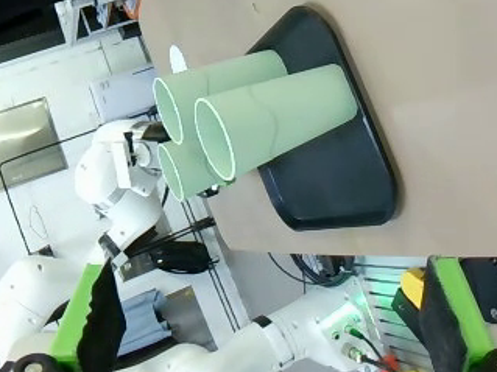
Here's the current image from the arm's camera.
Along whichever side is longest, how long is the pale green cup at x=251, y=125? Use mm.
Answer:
169 millimeters
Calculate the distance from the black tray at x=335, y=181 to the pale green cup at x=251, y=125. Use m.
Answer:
0.206 meters
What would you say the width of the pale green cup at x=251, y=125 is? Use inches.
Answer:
2.9 inches
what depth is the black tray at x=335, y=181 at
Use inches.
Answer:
27.5 inches
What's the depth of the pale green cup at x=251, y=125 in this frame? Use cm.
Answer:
53.4 centimeters
